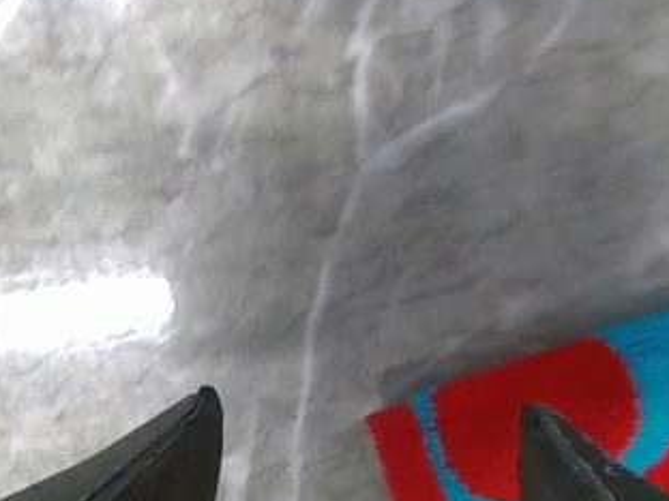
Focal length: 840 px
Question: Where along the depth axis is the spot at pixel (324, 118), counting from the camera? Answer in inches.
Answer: 6.5 in

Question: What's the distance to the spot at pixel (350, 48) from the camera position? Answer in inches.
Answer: 6.4 in

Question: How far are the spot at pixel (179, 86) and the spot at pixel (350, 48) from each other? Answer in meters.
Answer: 0.033 m

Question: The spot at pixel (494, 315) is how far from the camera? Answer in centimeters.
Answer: 18.0 cm

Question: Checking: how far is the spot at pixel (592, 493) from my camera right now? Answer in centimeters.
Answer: 9.5 cm

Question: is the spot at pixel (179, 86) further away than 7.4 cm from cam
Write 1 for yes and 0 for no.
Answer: 1

